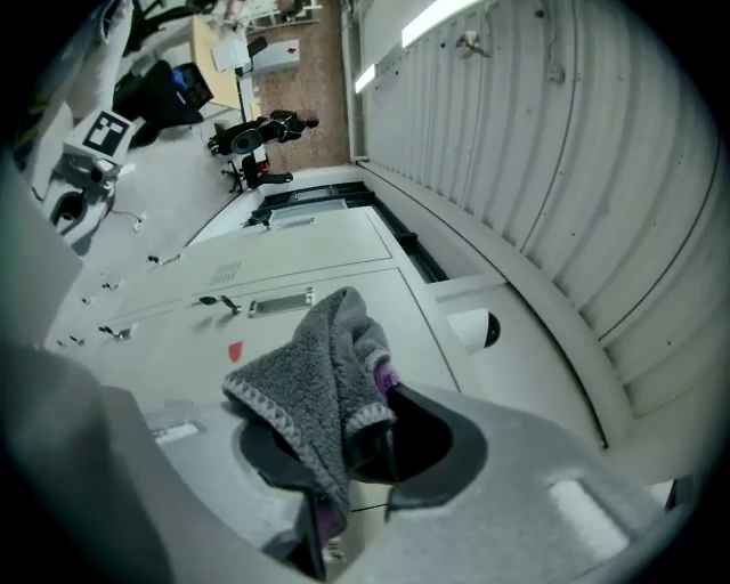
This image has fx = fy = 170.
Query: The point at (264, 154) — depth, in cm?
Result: 296.1 centimeters
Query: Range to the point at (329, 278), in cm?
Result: 27.8 centimeters
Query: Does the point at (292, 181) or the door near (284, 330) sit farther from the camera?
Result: the point at (292, 181)
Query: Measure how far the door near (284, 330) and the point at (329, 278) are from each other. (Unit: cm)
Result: 10.8 centimeters
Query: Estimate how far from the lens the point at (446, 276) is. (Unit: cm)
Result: 139.3 centimeters
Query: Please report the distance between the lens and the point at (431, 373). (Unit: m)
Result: 0.169 meters
